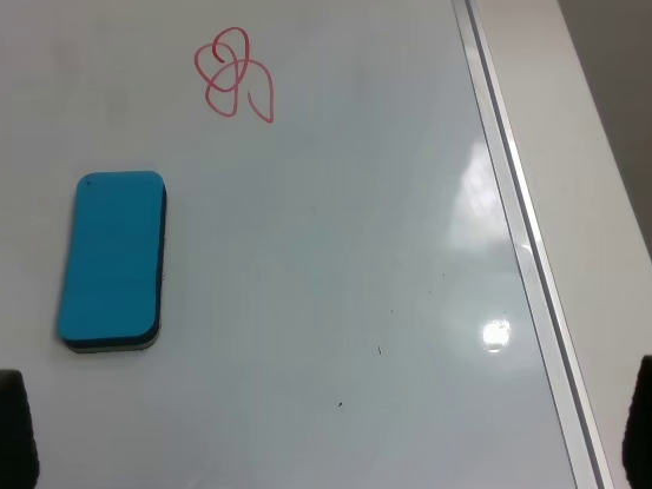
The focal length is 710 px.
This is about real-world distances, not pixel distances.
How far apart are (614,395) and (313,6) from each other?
0.351 metres

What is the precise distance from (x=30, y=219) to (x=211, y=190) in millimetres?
108

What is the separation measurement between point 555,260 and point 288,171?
0.562ft

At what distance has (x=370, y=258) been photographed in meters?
0.416

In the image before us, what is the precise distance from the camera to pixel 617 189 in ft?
1.496

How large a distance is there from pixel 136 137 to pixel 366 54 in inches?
6.90

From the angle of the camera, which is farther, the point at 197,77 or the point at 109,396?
the point at 197,77

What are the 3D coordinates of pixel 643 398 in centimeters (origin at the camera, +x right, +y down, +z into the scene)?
(5.2, 2.5, 11.7)

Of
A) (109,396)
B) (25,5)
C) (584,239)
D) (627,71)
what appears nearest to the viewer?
(109,396)

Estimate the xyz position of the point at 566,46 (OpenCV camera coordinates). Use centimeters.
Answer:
(17.8, -14.7, 53.8)

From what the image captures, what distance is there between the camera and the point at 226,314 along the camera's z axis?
0.390 metres

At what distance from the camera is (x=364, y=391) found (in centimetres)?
36.5

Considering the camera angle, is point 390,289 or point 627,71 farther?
point 627,71

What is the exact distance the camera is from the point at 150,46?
0.511 m

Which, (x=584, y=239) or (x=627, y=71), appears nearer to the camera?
(x=584, y=239)

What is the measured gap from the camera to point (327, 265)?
412 millimetres

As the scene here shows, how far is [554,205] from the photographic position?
0.445 meters

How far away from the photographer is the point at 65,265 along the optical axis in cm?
40.5

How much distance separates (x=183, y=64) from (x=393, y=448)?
0.304 m

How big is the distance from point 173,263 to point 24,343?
3.54 inches

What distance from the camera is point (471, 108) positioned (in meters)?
0.492

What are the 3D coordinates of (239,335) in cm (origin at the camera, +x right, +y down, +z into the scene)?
(-4.7, 4.9, 38.3)

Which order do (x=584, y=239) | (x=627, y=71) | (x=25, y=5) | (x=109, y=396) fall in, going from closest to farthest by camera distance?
(x=109, y=396) < (x=584, y=239) < (x=25, y=5) < (x=627, y=71)
